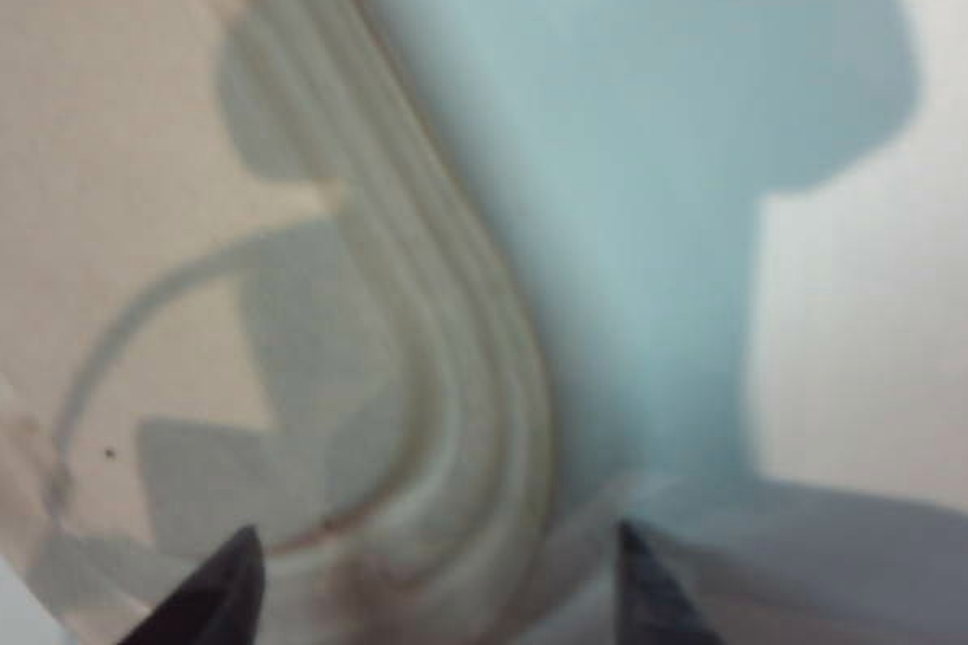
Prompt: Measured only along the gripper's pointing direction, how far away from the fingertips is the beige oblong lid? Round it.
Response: 3 cm

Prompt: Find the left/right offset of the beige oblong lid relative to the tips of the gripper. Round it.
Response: 3 cm to the left

